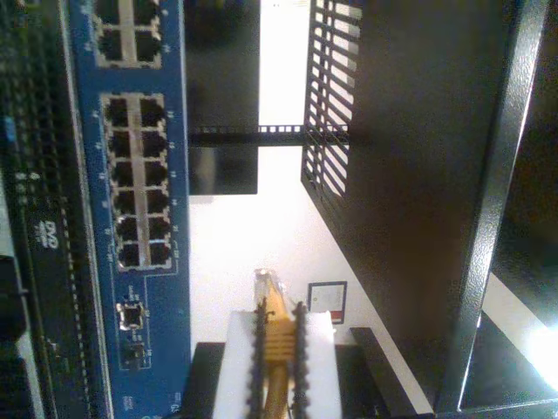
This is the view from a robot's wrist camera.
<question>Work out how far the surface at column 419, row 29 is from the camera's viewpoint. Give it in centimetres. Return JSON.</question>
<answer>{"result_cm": 33.3}</answer>
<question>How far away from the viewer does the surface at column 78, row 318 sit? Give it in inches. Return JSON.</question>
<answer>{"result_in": 10.1}</answer>
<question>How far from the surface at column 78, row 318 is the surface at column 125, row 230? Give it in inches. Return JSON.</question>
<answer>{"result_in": 1.9}</answer>
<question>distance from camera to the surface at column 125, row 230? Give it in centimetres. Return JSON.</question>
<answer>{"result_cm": 25.2}</answer>
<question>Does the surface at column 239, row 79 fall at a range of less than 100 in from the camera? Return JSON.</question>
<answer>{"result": true}</answer>
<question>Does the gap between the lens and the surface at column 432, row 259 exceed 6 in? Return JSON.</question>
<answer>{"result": true}</answer>
